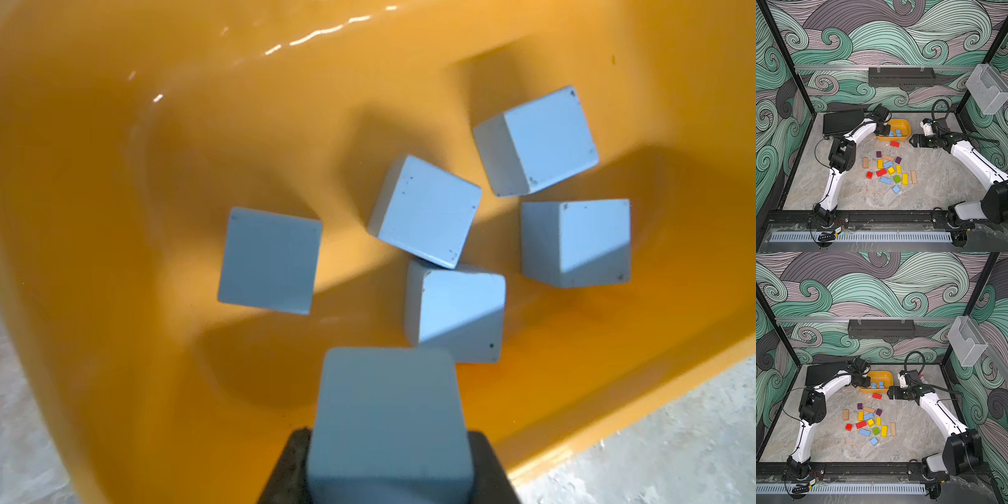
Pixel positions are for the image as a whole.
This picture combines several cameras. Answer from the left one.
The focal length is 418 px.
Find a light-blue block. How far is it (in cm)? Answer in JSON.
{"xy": [387, 396], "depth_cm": 9.3}
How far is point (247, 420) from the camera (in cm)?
16.0
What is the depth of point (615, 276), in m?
0.160
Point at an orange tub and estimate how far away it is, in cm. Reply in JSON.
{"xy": [52, 87], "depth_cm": 11.8}
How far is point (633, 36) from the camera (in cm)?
19.0
